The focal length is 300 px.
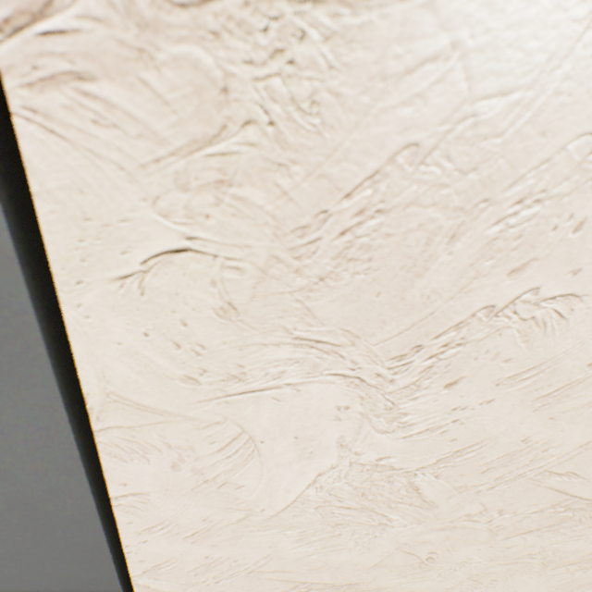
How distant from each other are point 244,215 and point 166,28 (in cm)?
14

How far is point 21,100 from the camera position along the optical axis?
218 millimetres

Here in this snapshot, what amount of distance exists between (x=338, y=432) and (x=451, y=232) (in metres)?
0.34

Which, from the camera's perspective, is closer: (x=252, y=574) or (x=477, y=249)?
(x=477, y=249)

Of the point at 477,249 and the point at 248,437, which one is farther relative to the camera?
the point at 248,437

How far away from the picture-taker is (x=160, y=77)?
22 cm

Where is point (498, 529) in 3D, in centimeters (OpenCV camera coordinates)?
(51, 59, 75)

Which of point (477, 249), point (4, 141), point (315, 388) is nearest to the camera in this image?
point (4, 141)

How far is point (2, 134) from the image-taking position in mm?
215

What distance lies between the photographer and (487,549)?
0.82 metres

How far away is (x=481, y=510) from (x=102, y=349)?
33.3 inches

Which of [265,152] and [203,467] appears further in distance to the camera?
[203,467]

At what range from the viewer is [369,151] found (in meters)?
0.26

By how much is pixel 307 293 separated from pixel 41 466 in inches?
17.0

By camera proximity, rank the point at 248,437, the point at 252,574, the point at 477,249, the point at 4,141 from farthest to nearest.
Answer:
the point at 252,574
the point at 248,437
the point at 477,249
the point at 4,141

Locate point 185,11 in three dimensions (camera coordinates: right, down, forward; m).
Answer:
(-0.08, -0.19, 0.20)

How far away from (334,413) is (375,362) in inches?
4.4

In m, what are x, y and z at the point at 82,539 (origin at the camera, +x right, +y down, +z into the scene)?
(-0.37, 0.43, 0.52)

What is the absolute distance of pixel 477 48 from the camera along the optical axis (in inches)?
8.9

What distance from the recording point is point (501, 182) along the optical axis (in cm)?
28

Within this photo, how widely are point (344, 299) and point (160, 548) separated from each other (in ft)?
2.30

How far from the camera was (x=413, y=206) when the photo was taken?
11.3 inches

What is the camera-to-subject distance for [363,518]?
2.11 ft
